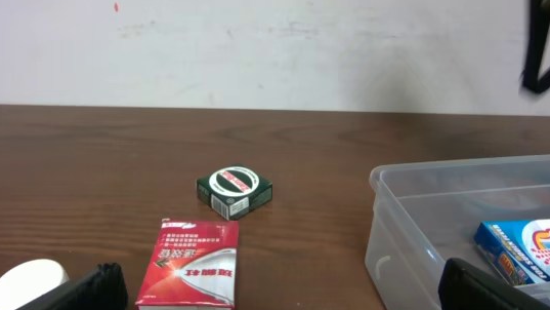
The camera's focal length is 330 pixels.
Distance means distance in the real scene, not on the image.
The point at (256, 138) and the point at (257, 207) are 0.17 meters apart.
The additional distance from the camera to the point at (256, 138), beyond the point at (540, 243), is 0.22 meters.
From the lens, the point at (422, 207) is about 0.31 meters away.
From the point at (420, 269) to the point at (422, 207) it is 0.11 meters.
